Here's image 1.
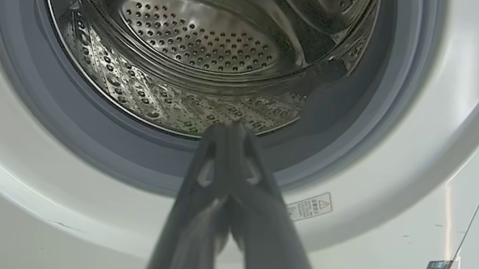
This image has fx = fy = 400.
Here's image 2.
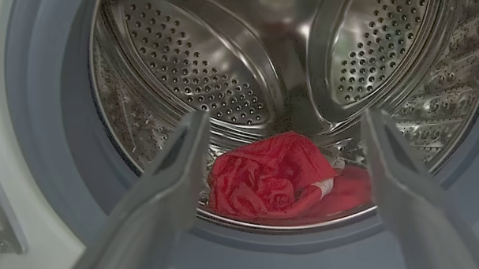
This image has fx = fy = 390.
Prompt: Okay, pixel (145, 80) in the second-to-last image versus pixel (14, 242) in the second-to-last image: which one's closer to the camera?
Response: pixel (14, 242) in the second-to-last image

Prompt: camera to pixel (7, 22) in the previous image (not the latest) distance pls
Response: 30.3 cm

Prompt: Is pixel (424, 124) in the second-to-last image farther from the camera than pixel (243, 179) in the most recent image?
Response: no

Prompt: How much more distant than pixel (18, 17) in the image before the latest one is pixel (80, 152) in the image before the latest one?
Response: 6.9 cm

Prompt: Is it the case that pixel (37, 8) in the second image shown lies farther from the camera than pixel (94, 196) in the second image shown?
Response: no

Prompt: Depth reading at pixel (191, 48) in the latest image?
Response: 60.3 cm

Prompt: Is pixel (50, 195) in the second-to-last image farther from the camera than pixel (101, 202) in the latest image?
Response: yes

